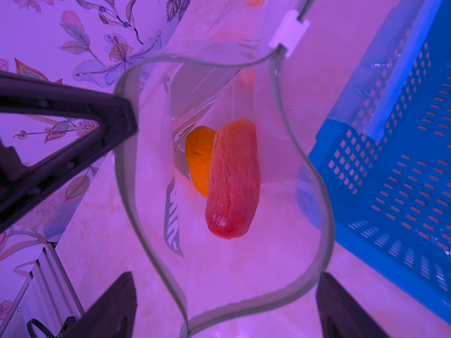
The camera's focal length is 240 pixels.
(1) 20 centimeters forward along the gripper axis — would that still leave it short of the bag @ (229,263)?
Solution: Nope
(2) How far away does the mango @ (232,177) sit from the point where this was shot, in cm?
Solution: About 22.2 centimeters.
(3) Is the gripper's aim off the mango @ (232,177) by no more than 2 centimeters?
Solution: Nope
